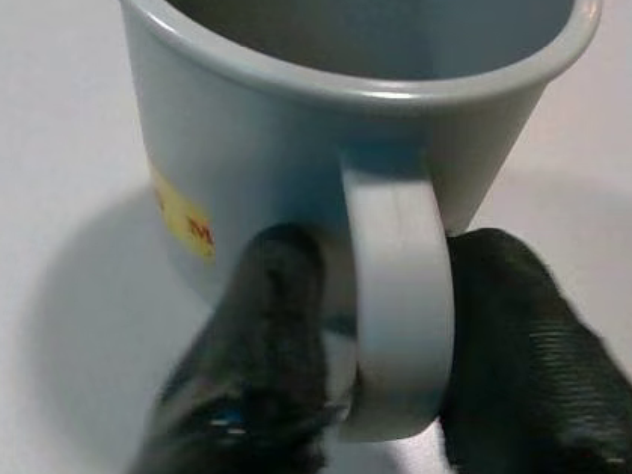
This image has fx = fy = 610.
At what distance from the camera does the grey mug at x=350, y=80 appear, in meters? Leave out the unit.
0.076
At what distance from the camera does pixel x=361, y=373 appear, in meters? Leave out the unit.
0.074
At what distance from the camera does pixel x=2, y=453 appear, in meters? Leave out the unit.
0.139
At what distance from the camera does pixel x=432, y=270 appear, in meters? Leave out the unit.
0.073
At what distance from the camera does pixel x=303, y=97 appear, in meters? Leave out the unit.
0.076
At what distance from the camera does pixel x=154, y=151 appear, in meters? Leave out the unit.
0.115
